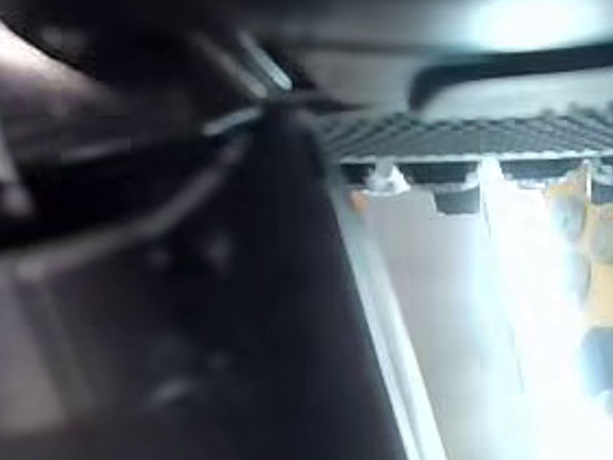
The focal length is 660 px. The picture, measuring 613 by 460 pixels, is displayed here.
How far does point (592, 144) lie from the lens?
76 mm

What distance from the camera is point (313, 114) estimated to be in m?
0.07

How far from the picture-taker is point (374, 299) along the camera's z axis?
6.2 cm

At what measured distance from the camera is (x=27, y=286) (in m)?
0.05

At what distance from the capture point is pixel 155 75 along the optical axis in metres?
0.06

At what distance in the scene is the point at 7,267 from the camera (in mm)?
47

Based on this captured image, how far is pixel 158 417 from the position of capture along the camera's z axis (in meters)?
0.05

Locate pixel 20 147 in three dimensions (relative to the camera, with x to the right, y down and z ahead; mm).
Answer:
(-23, -7, 61)

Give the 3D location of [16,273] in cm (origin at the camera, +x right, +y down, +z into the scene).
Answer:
(-1.9, 0.3, 4.7)

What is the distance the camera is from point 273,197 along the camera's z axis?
5.5 centimetres

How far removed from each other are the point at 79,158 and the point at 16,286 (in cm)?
1.5

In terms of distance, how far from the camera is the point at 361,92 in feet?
0.22

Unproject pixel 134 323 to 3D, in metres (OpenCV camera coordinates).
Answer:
(-0.012, 0.007, 0.048)

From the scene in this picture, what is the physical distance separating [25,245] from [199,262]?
1.4 centimetres
